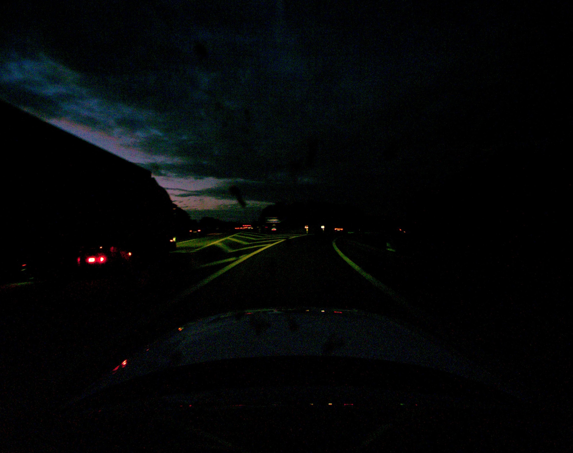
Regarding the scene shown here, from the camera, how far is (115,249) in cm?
751

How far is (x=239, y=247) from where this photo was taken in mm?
13819

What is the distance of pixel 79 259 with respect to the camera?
5.80 meters

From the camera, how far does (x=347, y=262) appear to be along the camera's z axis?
906 centimetres

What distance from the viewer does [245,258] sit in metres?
9.69

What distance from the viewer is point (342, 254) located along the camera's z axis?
37.5 feet

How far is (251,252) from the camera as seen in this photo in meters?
11.7

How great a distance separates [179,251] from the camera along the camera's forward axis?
1315 cm

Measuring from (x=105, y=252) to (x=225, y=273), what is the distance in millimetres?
4121

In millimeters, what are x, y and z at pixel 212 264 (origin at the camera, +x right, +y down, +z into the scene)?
(-3013, 1503, 8340)

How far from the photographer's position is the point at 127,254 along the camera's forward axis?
8057 millimetres

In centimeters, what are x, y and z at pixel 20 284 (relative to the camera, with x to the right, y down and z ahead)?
(-644, 139, 511)

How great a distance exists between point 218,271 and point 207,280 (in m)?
1.20

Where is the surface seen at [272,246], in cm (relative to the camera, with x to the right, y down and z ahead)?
(-124, 145, 1465)
